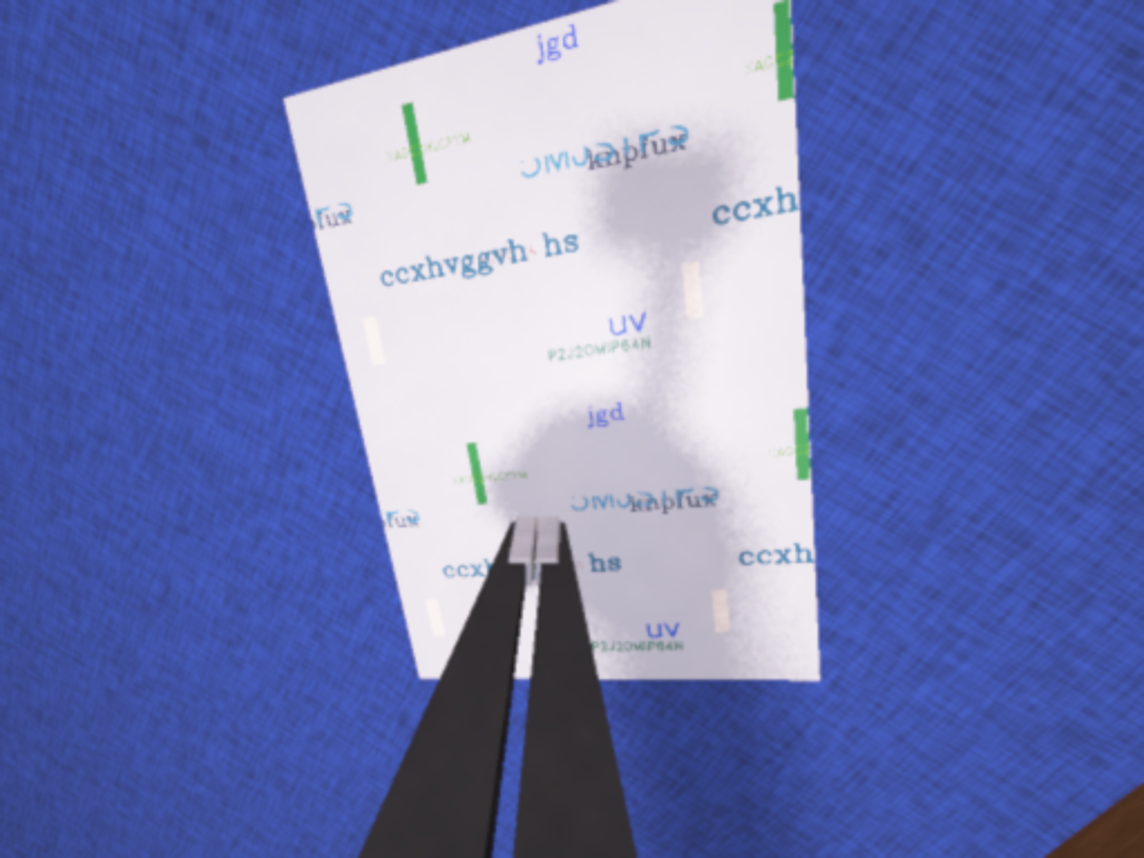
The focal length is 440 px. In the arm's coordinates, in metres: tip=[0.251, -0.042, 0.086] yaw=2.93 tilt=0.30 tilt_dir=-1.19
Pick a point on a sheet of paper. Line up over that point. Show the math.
Sheet of paper: at (584, 325)
Spot straight below the gripper: (574, 465)
Gap right in the image ≈ 0.003 m
Gap up in the image ≈ 0.065 m
Image right, in the arm's axes = (cos(yaw), sin(yaw)) = (cos(2.93), sin(2.93)) = (-0.978, 0.210)
Image up, in the arm's axes = (-sin(yaw), cos(yaw)) = (-0.210, -0.978)
Move = gap right × image right + gap up × image up = 0.003 × (-0.978, 0.210) + 0.065 × (-0.210, -0.978) = (-0.017, -0.063) m
Goal = tip + move = (0.251, -0.042) + (-0.017, -0.063) = (0.234, -0.105) m
Length of the move = √((-0.017)² + (-0.063)²) = 0.065 m
Already lined up (within 0.02 m)? 0.065 ≥ 0.02, so no
